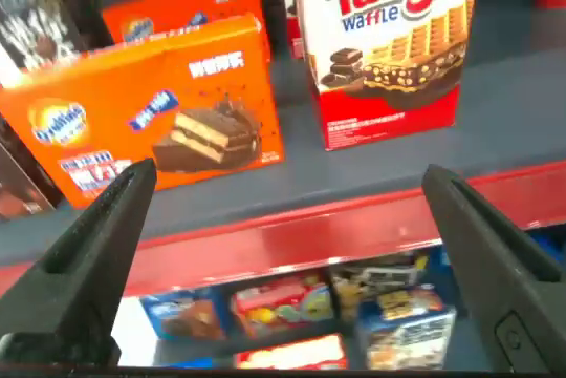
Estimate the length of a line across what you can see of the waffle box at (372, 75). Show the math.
True span ≈ 10.1 cm
Edge pixels: (311, 75), (461, 75)
Span in pixels = 461 - 311 = 150 px
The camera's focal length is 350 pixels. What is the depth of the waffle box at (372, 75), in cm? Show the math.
Distance = focal length · true span / span in pixels = 350 · 10.1 / 150 = 23.6 cm
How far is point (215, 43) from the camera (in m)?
0.203
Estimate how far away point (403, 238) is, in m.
0.223
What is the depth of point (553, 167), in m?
0.213
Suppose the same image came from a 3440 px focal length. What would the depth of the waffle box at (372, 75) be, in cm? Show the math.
Distance = focal length · true span / span in pixels = 3440 · 10.1 / 150 = 231.6 cm
